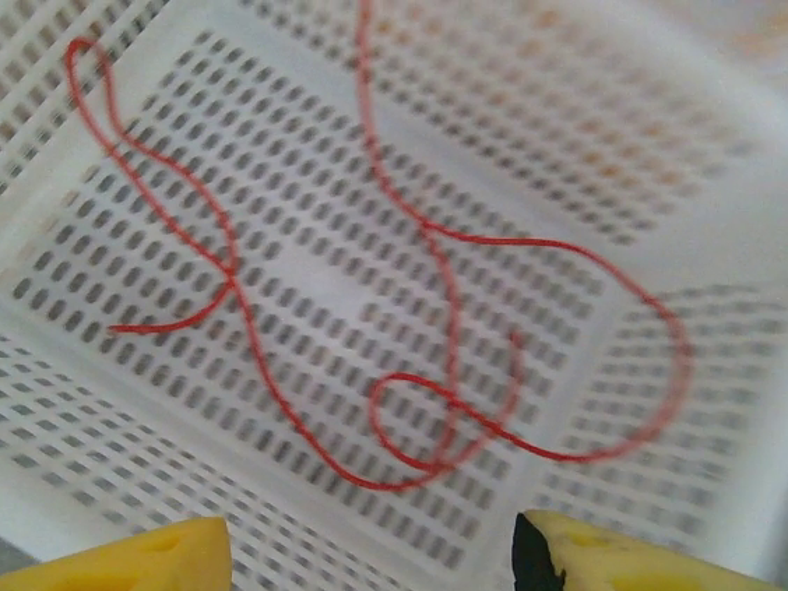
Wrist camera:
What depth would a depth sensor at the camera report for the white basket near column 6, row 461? 155 millimetres
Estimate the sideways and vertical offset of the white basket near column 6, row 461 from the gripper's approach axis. left by 103 millimetres, then down by 28 millimetres
